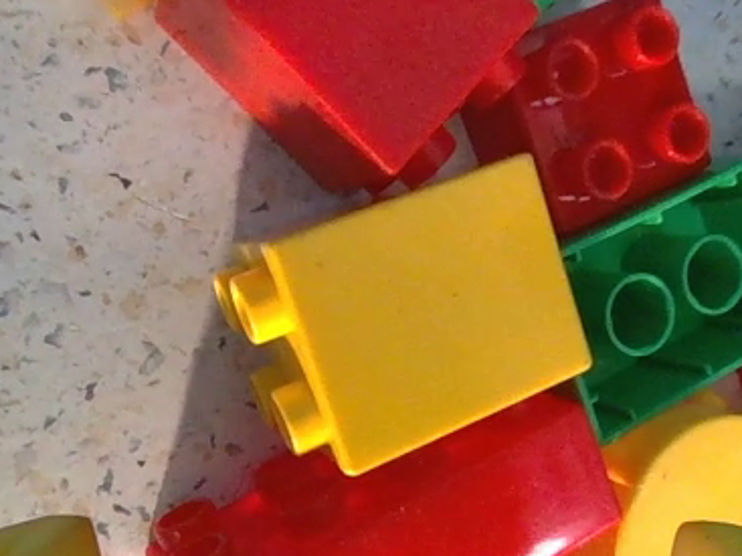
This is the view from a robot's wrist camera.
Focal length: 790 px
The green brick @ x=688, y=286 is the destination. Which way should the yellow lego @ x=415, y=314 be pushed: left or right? Right.
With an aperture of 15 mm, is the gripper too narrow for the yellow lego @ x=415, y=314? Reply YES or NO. YES.
